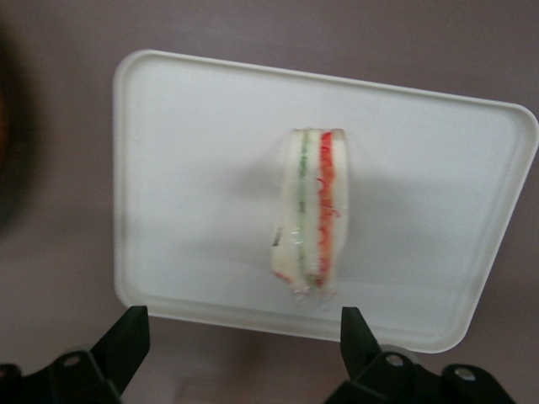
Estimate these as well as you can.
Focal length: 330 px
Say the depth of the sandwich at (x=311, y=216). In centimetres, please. Around 25.4 cm.
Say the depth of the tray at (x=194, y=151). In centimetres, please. Around 31.1 cm.
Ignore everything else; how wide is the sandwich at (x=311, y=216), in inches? I'd estimate 2.2 in.
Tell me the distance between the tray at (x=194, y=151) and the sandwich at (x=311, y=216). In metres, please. About 0.133 m apart.
